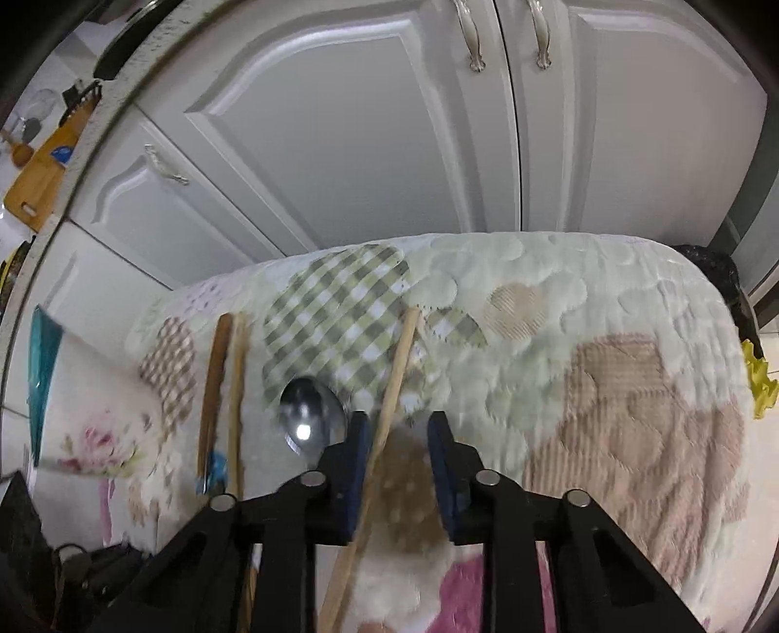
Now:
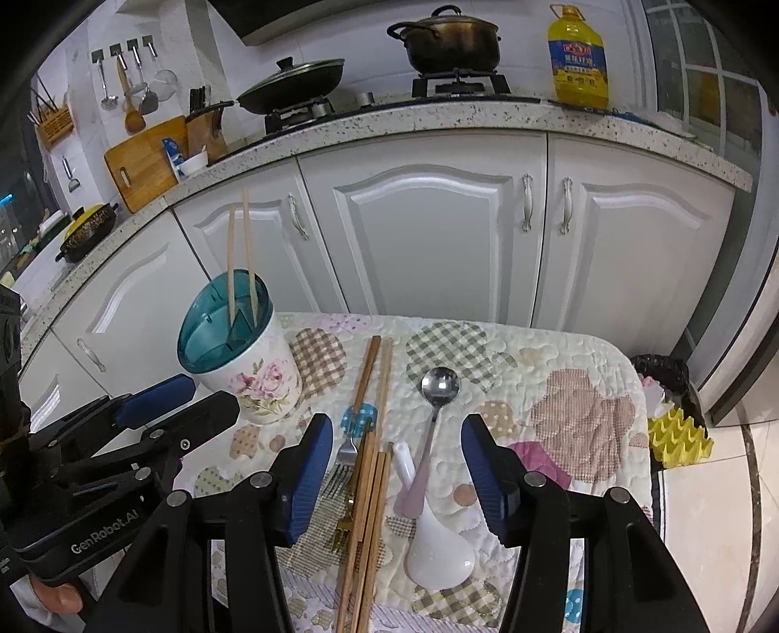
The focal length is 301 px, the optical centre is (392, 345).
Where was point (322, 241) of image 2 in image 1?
[205, 178]
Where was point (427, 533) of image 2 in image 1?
out of view
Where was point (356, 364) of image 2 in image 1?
[204, 375]
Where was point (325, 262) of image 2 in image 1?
[221, 201]
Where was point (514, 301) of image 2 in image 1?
[489, 182]
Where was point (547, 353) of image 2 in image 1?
[561, 296]
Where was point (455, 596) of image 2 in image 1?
out of view
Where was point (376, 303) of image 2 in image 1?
[302, 228]
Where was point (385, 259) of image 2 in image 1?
[286, 170]
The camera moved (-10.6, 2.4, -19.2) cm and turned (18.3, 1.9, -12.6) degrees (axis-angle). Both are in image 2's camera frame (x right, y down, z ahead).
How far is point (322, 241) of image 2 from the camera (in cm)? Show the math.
In image 1: (205, 178)
Lens distortion: too large to triangulate
Estimated depth ≈ 61.2 cm
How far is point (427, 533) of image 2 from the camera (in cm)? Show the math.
In image 1: out of view, so can't triangulate
Estimated depth ≈ 21.7 cm
